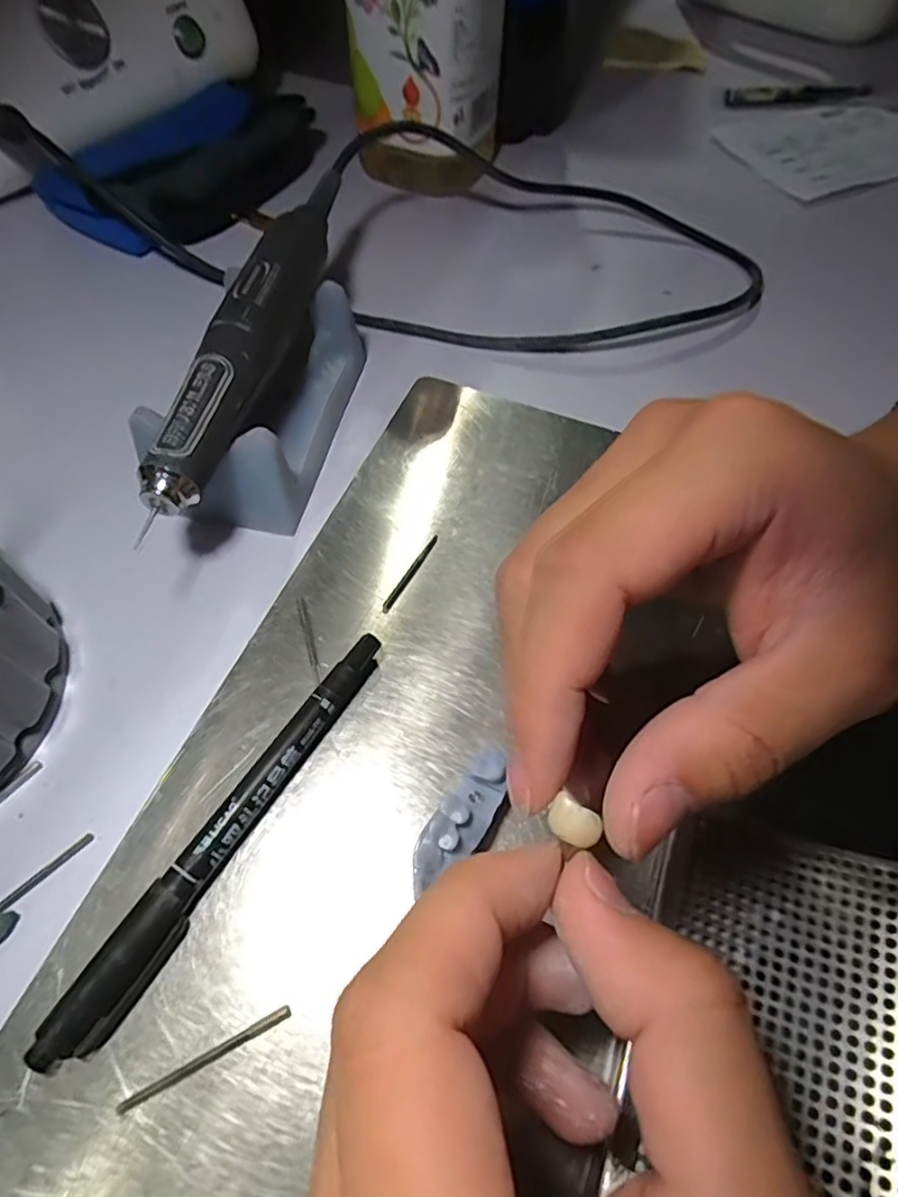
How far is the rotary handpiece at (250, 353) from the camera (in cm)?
24.3
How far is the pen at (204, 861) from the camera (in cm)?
18.6
